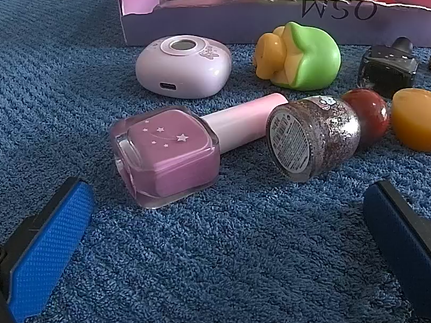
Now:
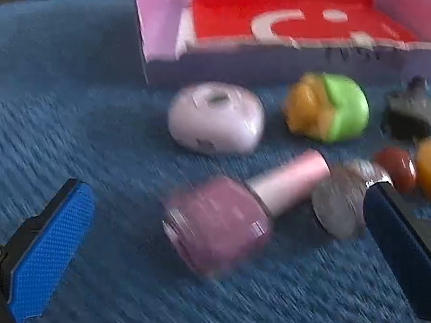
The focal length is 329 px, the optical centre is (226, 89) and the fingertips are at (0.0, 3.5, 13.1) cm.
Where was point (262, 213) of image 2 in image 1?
[210, 141]
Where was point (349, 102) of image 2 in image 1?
[318, 49]
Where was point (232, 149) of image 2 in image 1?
[195, 91]
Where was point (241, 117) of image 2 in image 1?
[206, 62]
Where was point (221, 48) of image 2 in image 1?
[193, 1]
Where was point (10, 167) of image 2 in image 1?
out of view
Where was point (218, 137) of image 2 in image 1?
[181, 80]
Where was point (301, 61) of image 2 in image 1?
[275, 15]
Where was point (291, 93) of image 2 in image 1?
[259, 41]
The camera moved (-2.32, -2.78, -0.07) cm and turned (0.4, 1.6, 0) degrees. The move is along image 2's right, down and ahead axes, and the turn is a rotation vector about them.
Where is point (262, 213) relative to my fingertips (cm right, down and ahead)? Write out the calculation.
Same point in image 1: (210, 141)
Lens distortion: too large to triangulate
Depth: about 11.8 cm
Right of the camera: about 1.4 cm
Down from the camera: about 4.7 cm
From the fingertips = (right, down, depth) - fingertips = (1.4, 4.7, 11.8) - (0.0, 3.5, 13.1) = (1.4, 1.2, -1.3) cm
Between the fingers? yes
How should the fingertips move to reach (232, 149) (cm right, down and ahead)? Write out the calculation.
Same point in image 1: (195, 91)
Lens distortion: small
Without the rotation = (195, 91) rotated by (-0.4, -1.6, 0) degrees = (186, 93)
Parallax in y = 93 - 149 = -56 px
Pixels from centre = 93 - 89 = 4 px
Depth = (focal length * move down - pixels from centre * move ahead) / parallax = (329 * (-2.78) - 4 * (-0.07)) / (-56) = (-914.62 - (-0.28)) / (-56) = -914.34 / (-56) = 16.3 cm
Right of the camera = (x - centre x) * depth / focal length = (232 - 226) * 16.3 / 329 = 0.3 cm
Down from the camera = (y - centre y) * depth / focal length = (149 - 89) * 16.3 / 329 = 3.0 cm
From the fingertips = (right, down, depth) - fingertips = (0.3, 3.0, 16.3) - (0.0, 3.5, 13.1) = (0.3, -0.5, 3.2) cm
Between the fingers? no
